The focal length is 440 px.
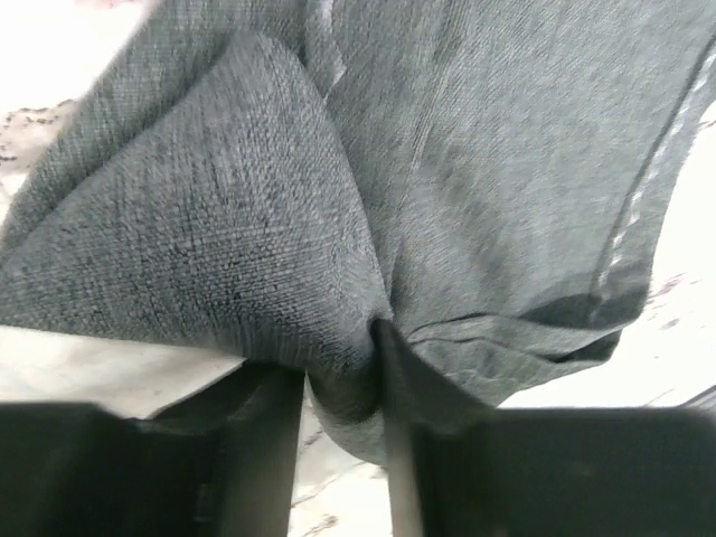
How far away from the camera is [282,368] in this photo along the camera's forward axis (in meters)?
0.115

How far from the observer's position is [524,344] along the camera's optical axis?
22.3 centimetres

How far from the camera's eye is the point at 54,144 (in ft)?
0.305

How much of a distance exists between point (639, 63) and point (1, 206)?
0.675 ft

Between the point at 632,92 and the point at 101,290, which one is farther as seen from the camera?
the point at 632,92

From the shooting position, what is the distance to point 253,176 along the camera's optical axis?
9.7cm

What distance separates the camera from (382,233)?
0.145 metres

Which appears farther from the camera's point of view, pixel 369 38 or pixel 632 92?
pixel 632 92

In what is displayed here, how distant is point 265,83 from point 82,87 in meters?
0.038

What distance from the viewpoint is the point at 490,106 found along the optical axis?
0.142 meters

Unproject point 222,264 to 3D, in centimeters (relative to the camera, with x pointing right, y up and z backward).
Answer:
(-3.1, 0.2, -9.9)

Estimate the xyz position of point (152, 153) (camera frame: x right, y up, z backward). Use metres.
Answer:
(-0.044, 0.025, -0.091)

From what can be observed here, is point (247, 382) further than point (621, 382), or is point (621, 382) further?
point (621, 382)

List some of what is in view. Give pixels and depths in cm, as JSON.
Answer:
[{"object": "napkin", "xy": [469, 169], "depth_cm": 15.0}]

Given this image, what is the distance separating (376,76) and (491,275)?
0.102 metres

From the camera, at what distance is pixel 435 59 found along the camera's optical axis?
0.402ft

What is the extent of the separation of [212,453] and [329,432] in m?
0.098

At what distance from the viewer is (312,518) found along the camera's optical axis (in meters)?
0.229
